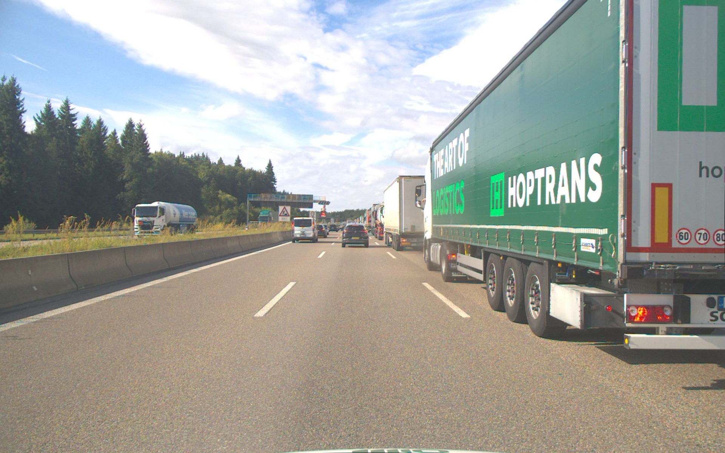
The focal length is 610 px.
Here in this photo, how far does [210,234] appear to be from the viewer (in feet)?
98.6

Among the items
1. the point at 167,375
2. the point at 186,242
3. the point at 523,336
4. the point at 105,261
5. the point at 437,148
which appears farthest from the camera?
the point at 186,242

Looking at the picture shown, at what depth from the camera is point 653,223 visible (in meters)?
5.56

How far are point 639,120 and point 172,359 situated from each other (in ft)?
17.9

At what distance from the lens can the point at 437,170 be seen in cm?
1826

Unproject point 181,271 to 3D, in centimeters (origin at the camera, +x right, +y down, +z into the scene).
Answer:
(-592, 148, 1930)

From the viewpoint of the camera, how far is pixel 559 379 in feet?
19.6

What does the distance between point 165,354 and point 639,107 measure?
5785 mm

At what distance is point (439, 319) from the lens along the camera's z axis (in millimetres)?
9958

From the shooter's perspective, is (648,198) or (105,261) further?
(105,261)

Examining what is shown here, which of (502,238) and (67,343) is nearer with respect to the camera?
(67,343)

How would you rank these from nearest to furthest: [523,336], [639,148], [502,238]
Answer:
[639,148] < [523,336] < [502,238]

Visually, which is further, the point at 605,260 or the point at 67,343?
the point at 67,343

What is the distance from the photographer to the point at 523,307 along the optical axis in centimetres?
929

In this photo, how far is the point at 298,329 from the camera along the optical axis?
903cm

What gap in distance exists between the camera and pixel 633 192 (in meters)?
5.53

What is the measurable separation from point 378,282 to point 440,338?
26.7 ft

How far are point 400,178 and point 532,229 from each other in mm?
24005

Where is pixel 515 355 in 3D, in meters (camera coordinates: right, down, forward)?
(1.76, 1.51, 7.28)

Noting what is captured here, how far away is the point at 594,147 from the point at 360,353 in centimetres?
344

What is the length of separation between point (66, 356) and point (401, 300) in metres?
6.82

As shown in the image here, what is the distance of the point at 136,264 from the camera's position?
1821 cm

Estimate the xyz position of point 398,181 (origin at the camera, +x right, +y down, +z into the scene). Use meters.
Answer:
(1.62, -2.14, 32.75)
